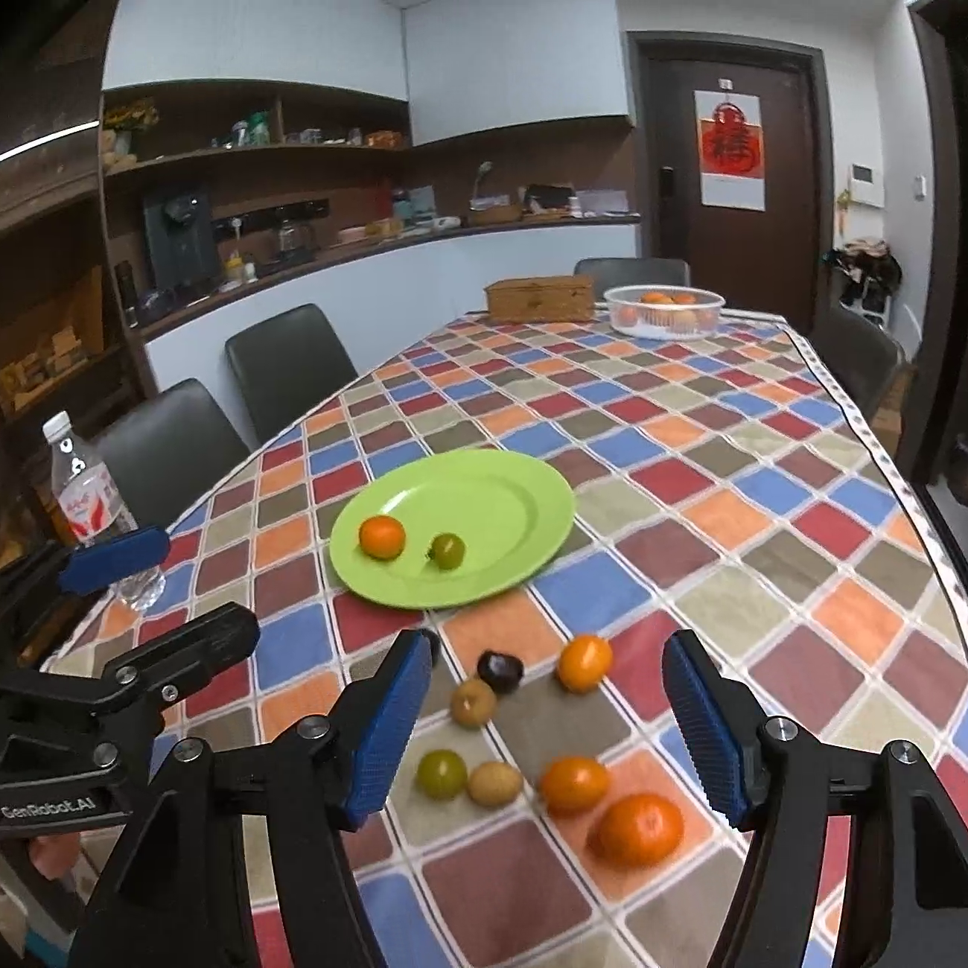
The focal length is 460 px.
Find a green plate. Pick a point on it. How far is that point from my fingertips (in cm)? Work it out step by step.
Where the fingertips would meet: at (550, 639), depth ≈ 12.9 cm
Green plate: at (511, 492), depth ≈ 43.6 cm
Ahead = object depth - fingertip depth = 43.6 - 12.9 = 30.7 cm
Right of the fingertips ≈ -3.5 cm
Down from the fingertips ≈ -5.6 cm
Distance = sqrt(ahead^2 + right^2 + down^2) = sqrt(30.7^2 + (-3.5)^2 + (-5.6)^2) = 31.4 cm
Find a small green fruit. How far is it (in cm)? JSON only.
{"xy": [447, 552], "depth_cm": 34.9}
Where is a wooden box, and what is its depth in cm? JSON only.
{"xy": [540, 298], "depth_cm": 98.7}
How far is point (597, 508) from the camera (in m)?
0.416
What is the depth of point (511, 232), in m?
1.809
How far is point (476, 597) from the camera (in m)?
0.312
